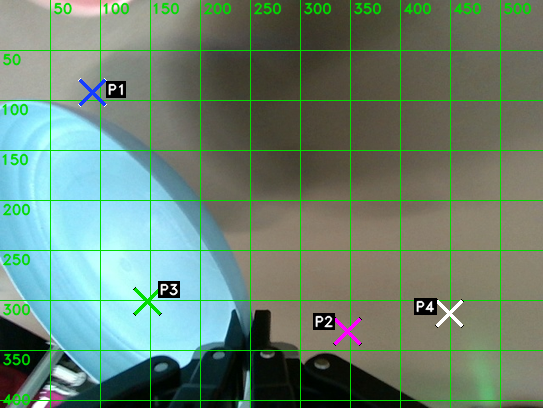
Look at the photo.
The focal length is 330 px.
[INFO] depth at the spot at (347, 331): 465mm.
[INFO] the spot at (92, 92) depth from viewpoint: 283mm.
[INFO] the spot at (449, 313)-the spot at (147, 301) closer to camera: The spot at (147, 301).
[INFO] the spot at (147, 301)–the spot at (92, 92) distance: 200mm.
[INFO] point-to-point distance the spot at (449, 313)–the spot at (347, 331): 152mm.
